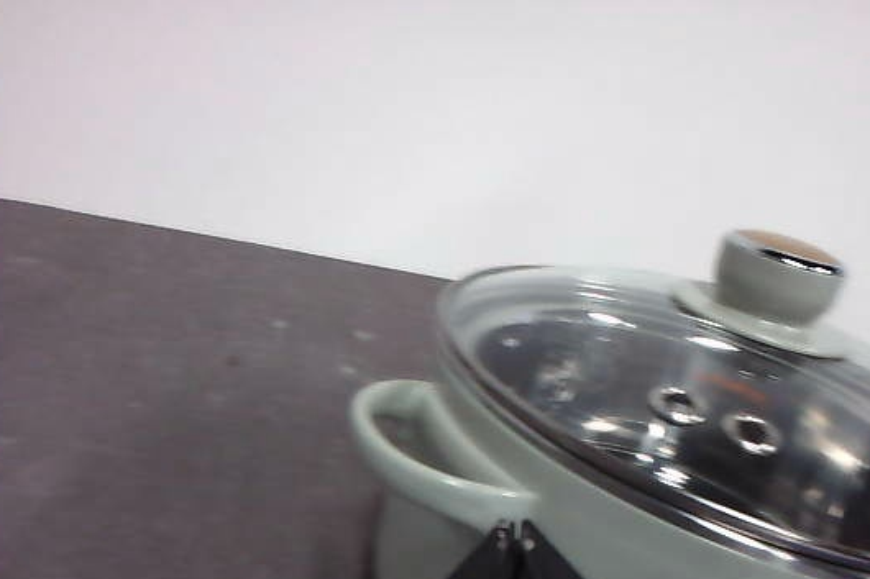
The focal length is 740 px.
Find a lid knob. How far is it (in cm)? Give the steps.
Pixel: (773, 278)
Endpoints: (718, 259), (835, 297)
Apparent span = √((835 - 718)² + (297 - 259)²) = 123 px
True span ≈ 4.3 cm
Distance = focal length × true span / apparent span = 740 × 4.3 / 123 = 25.9 cm
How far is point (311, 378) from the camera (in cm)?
50.9
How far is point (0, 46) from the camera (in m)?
0.613
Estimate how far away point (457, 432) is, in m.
0.246
